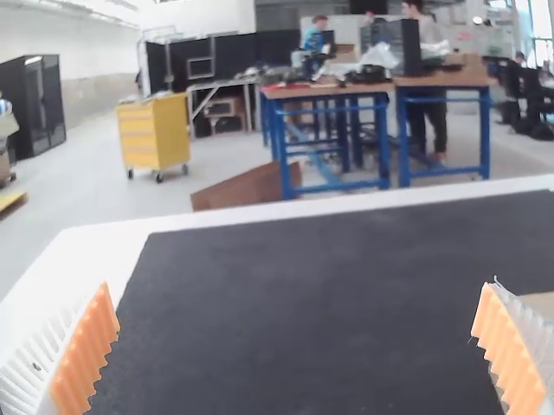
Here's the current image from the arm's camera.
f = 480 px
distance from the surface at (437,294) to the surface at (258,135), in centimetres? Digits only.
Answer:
586.3
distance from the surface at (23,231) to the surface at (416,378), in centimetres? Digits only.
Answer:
368.7
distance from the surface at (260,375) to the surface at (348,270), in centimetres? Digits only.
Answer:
26.7
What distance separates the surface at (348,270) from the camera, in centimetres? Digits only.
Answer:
69.2
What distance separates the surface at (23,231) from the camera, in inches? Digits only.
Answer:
129.0
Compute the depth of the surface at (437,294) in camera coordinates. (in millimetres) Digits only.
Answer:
597
